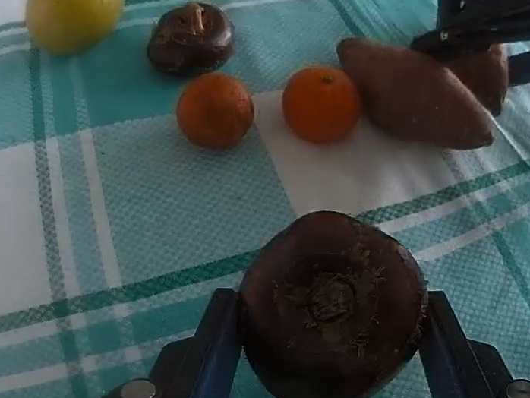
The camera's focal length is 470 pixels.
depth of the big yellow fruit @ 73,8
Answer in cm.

19.2 cm

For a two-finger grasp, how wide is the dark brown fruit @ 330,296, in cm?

4.8 cm

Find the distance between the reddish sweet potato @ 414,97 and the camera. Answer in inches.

8.0 in

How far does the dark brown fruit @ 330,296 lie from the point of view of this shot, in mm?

107 mm

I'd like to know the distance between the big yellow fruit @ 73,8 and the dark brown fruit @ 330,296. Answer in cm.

18.6 cm

